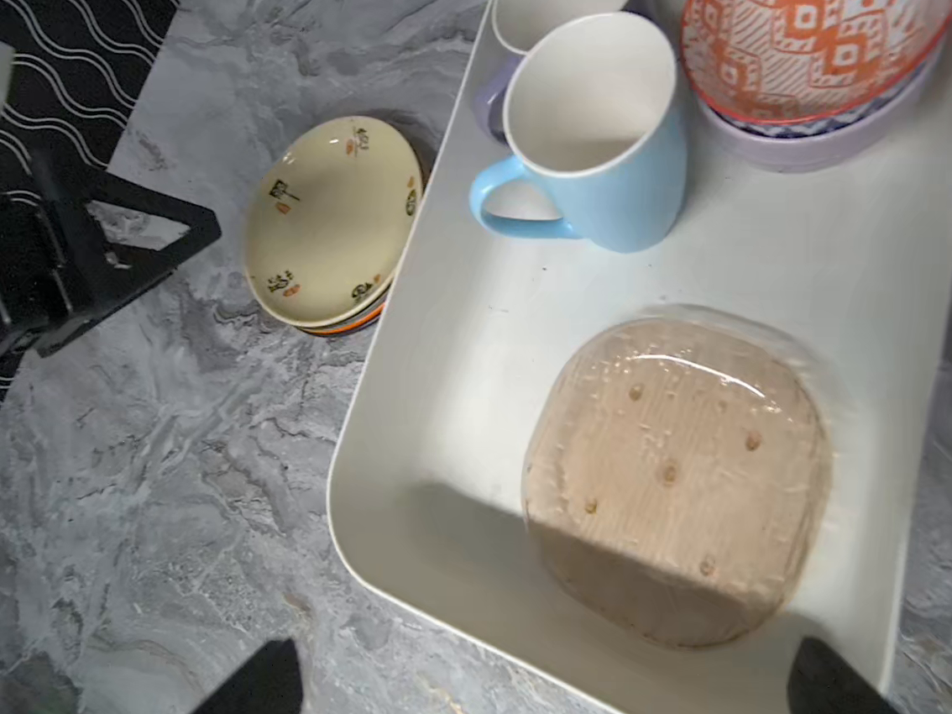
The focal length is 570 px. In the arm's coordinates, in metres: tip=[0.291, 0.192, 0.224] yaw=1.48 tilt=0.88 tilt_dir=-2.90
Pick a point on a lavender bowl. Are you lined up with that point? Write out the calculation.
Lavender bowl: pixel (811, 142)
Where the gripper would land, going straight down: (694, 603)
Offset right in the image ~ 0.079 m
Offset up in the image ~ 0.185 m
Image right, in the arm's axes = (cos(yaw), sin(yaw)) = (cos(1.48), sin(1.48)) = (0.091, 0.996)
Image up, in the arm's axes = (-sin(yaw), cos(yaw)) = (-0.996, 0.091)
Move = offset right * image right + offset up * image up = 0.079 * (0.091, 0.996) + 0.185 * (-0.996, 0.091) = (-0.177, 0.096) m
Target = tip + move = (0.291, 0.192) + (-0.177, 0.096) = (0.114, 0.288) m
Length of the move = sqrt((-0.177)**2 + 0.096**2) = 0.201 m
Lined up (within 0.02 m)? 0.201 >= 0.02, so no
